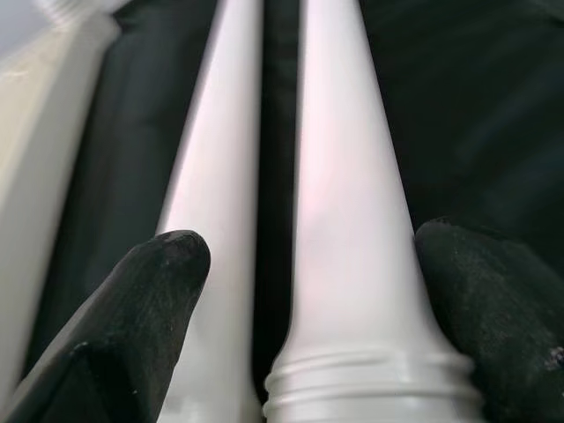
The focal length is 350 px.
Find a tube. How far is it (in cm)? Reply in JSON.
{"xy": [212, 191], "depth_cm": 13.9}
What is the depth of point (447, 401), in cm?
6.9
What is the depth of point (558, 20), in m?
0.167
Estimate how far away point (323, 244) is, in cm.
10.2
